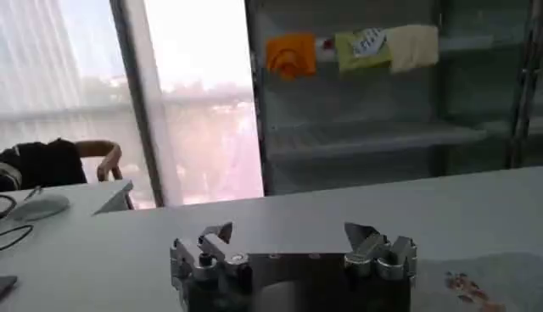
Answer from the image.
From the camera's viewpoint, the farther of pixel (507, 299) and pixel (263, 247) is pixel (263, 247).
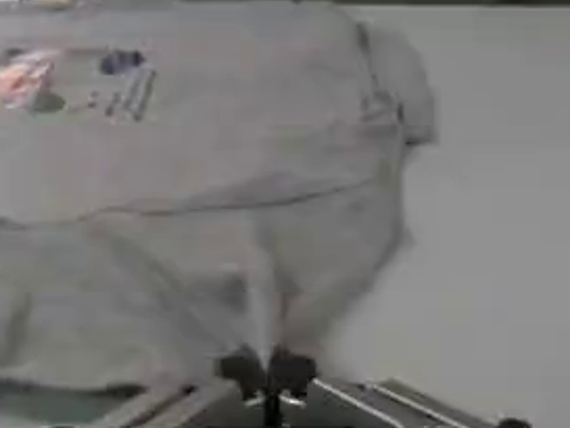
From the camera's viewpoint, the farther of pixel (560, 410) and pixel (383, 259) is pixel (383, 259).
